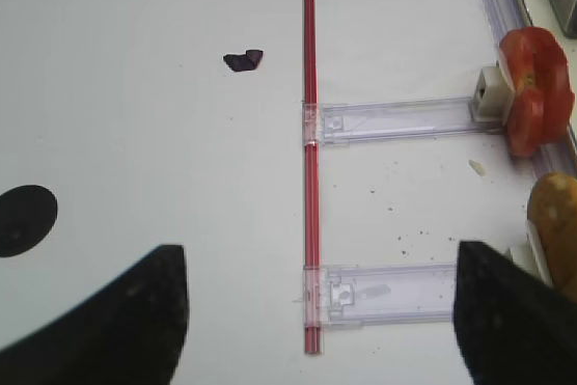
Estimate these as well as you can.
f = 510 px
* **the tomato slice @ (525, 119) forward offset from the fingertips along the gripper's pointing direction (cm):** 22.0
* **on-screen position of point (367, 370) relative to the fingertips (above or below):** below
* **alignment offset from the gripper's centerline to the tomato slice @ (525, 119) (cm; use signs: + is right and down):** (+13.9, +2.8)
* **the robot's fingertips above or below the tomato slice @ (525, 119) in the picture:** below
